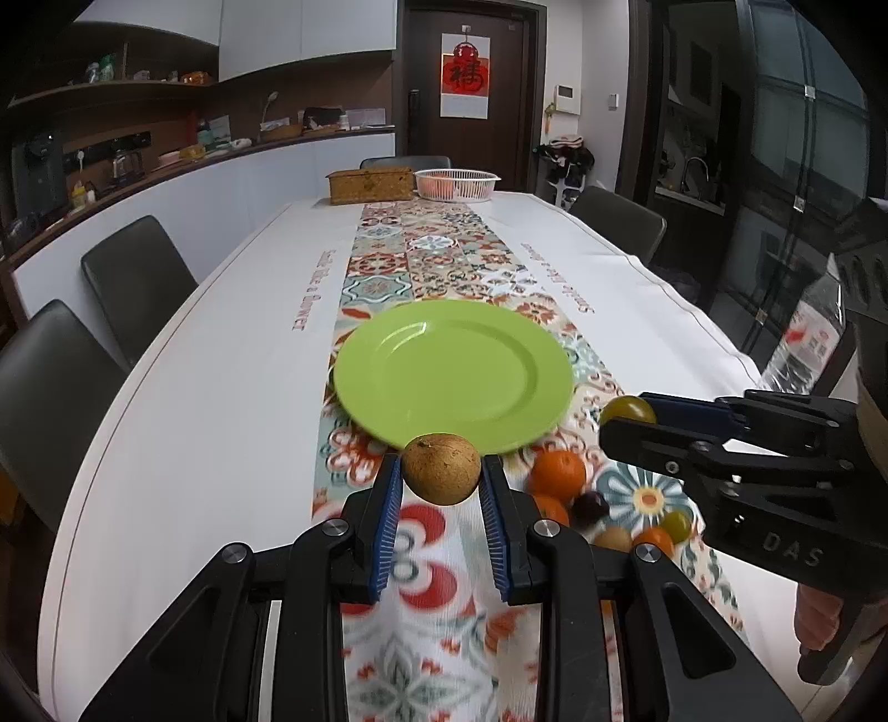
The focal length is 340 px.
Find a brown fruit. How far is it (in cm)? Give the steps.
Location: (442, 468)
Opposite edges: (401, 465), (479, 472)
Apparent size = √((479 − 401)² + (472 − 465)²) = 78 px
True size ≈ 2.7 cm
Depth = focal length × true size ÷ apparent size = 340 × 2.7 ÷ 78 = 11.8 cm
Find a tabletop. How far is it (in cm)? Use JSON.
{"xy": [222, 389], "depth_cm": 30.2}
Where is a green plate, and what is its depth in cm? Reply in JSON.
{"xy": [453, 381], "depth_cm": 31.0}
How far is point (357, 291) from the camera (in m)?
0.454
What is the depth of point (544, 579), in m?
0.065
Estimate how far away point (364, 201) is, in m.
0.904
